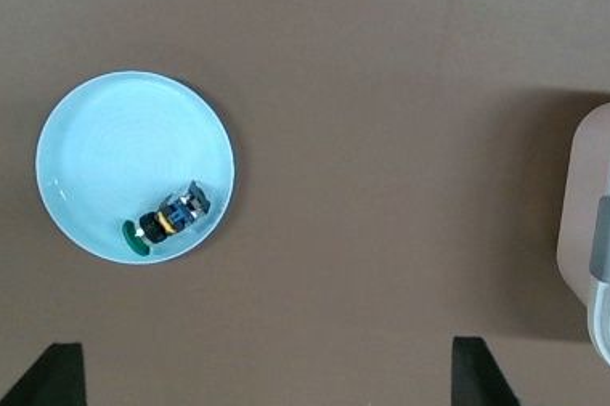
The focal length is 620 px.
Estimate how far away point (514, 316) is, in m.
0.627
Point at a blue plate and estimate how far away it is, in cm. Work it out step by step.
Pixel: (126, 142)
Edges: (36, 168), (233, 168)
Size in the image = 233 − 36 = 197 px
Real size ≈ 18.6 cm
Distance from the camera = focal length × real size / size in the image = 620 × 18.6 / 197 = 58.5 cm
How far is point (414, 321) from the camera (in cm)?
62.5
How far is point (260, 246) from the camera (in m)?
0.611
